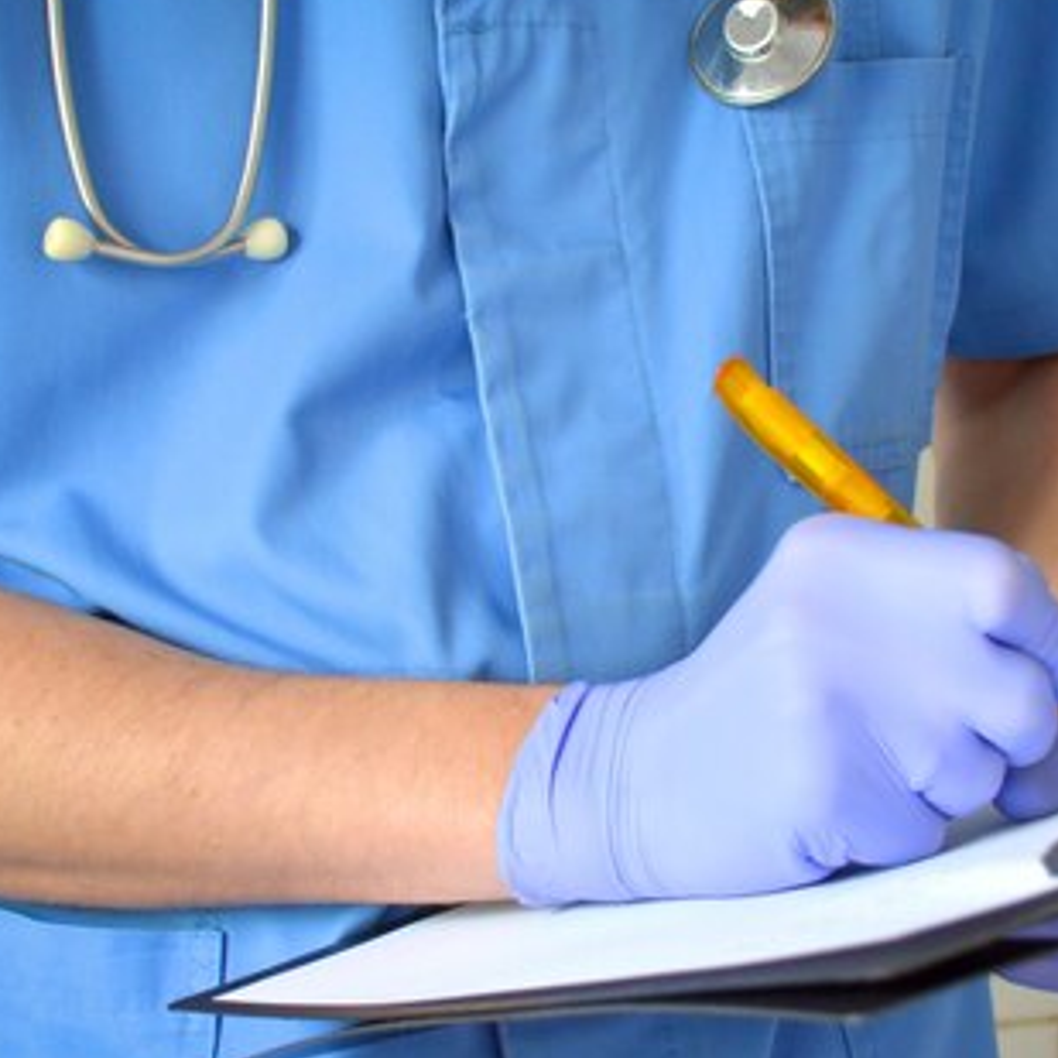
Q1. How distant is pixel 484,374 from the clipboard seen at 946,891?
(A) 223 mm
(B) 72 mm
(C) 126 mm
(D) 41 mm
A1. (A) 223 mm

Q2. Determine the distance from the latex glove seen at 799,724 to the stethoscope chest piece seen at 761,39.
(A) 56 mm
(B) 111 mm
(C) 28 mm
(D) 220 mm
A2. (D) 220 mm

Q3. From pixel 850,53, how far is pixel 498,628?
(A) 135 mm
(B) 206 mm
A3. (B) 206 mm

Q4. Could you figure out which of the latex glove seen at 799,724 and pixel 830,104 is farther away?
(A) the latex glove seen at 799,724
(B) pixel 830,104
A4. (B) pixel 830,104

